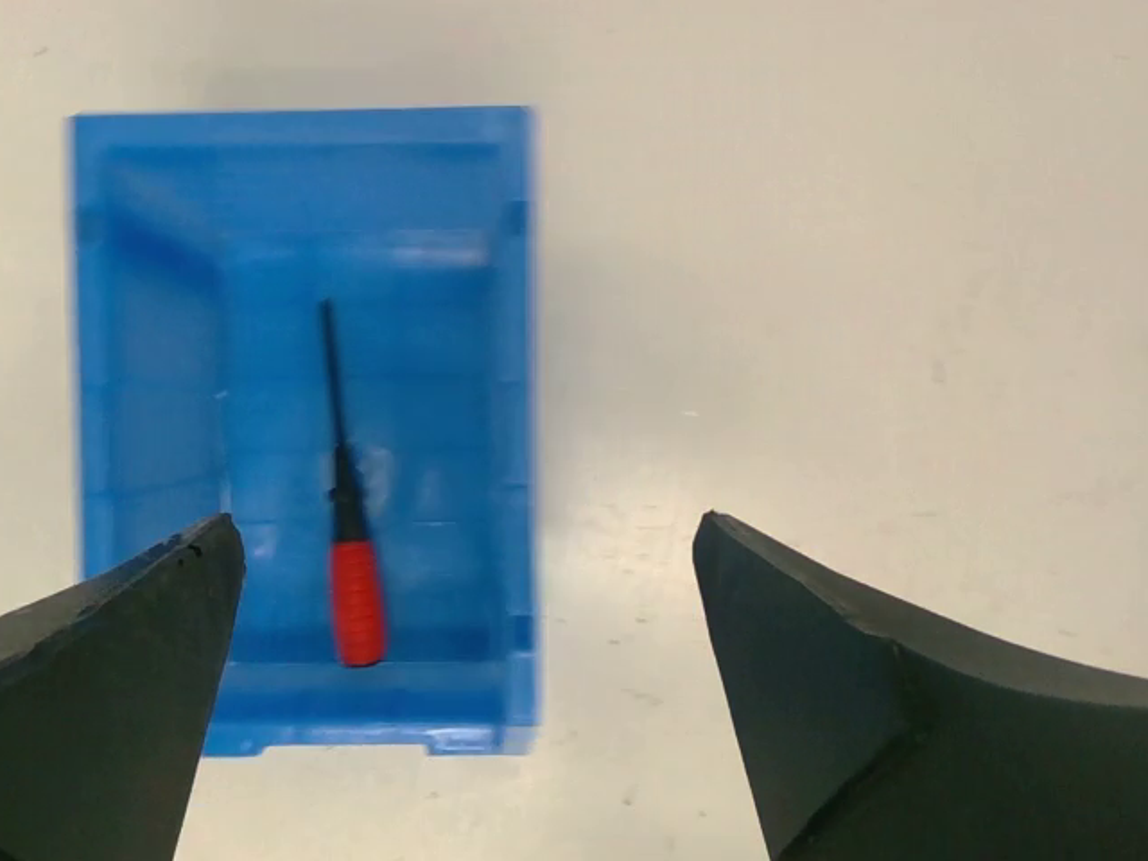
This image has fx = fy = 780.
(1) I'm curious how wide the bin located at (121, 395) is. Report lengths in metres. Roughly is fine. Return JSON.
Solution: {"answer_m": 0.15}
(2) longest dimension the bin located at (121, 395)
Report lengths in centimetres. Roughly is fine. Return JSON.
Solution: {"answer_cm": 24}
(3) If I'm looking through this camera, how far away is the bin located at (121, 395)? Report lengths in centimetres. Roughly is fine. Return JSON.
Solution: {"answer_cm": 27}
